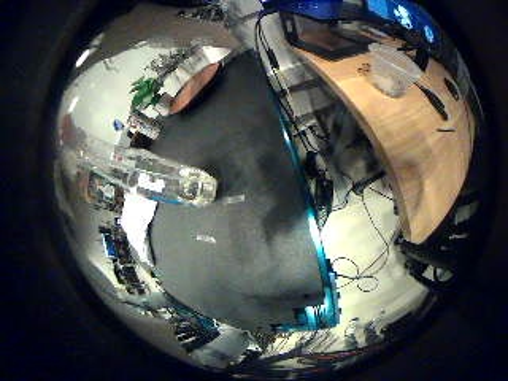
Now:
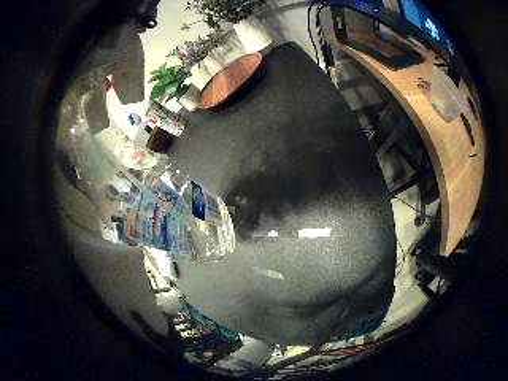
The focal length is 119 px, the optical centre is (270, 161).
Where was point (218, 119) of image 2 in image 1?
[186, 122]
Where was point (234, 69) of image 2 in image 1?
[198, 77]
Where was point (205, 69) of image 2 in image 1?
[176, 78]
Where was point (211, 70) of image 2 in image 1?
[182, 79]
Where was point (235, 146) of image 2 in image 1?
[193, 142]
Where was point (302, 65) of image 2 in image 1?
[254, 70]
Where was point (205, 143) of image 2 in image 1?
[174, 142]
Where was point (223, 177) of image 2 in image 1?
hidden
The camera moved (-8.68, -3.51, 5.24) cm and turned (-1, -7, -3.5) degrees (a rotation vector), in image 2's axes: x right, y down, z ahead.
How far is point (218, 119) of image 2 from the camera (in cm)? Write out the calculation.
Same point in image 1: (186, 122)
Lens distortion: too large to triangulate
Depth ≈ 30.5 cm
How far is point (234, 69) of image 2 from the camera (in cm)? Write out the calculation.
Same point in image 1: (198, 77)
Lens distortion: too large to triangulate
Depth ≈ 32.7 cm
